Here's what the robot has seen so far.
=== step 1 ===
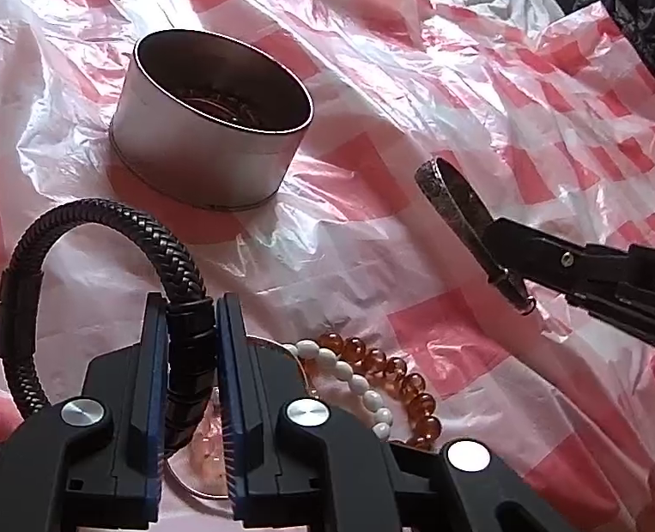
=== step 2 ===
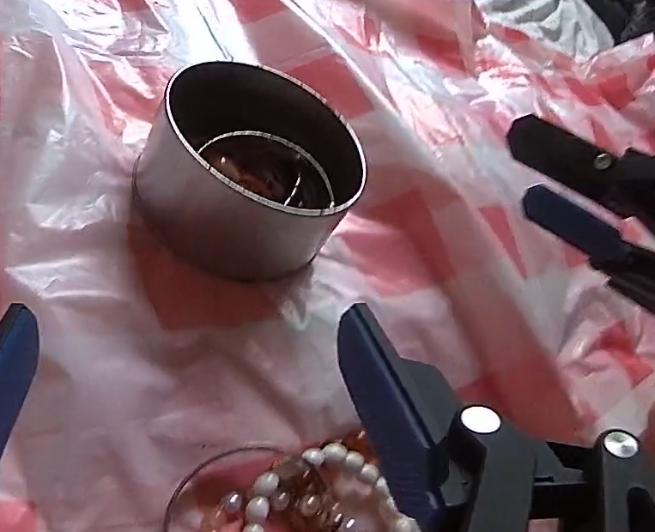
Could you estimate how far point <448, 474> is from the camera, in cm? 8.1
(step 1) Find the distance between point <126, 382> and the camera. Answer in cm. 8.8
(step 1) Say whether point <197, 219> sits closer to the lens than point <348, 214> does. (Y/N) Y
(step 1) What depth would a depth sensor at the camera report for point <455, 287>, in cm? 29.4
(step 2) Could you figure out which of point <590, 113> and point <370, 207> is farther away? point <590, 113>
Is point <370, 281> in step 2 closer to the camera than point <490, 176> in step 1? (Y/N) Y
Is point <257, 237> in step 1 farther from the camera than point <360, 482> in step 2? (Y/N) Y
